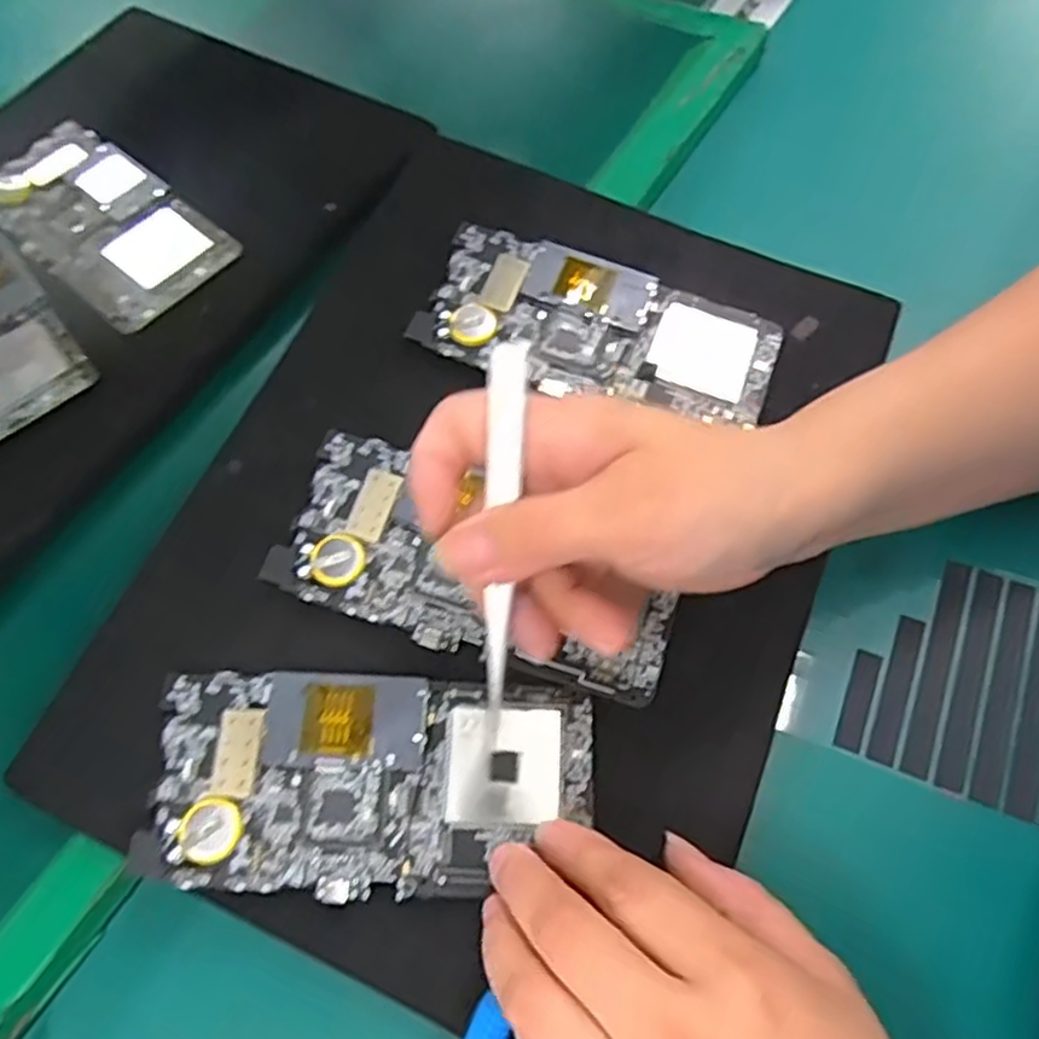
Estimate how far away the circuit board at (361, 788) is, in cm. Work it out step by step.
Edge pixels: (157, 782), (592, 800)
Physical size parallel to the image plane ≈ 15.4 cm
Size in the image = √((592 − 157)² + (800 − 782)²) = 435 px
Focal length ≈ 800 px
Distance = focal length × physical size / size in the image = 800 × 15.4 / 435 = 28.3 cm
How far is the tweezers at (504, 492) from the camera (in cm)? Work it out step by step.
Edge pixels: (511, 342), (489, 728)
Physical size parallel to the image plane ≈ 11.9 cm
Size in the image = √((511 − 489)² + (728 − 342)²) = 387 px
Distance = focal length × physical size / size in the image = 800 × 11.9 / 387 = 24.6 cm
